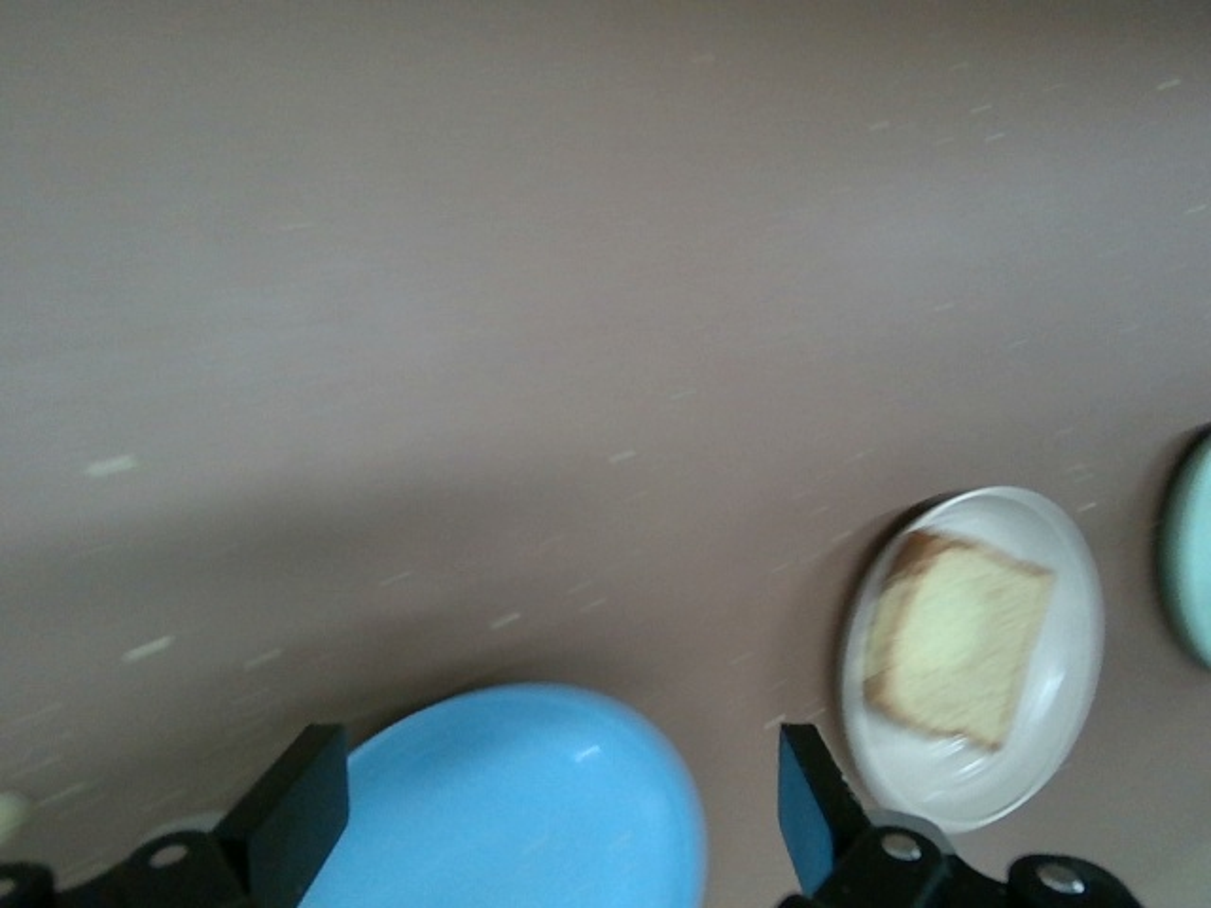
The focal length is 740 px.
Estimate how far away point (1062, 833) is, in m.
0.495
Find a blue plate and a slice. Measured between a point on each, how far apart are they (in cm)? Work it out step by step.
Blue plate: at (540, 795), depth ≈ 33.9 cm
Slice: at (960, 610), depth ≈ 41.7 cm
Gap in the image plane ≈ 24.3 cm
Depth gap = 41.7 - 33.9 = 7.8 cm
Total distance = √(gap in the image plane² + depth gap²) = √(24.3² + 7.8²) = 25.5 cm
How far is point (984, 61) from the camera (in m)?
0.437
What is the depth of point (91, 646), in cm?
27.3
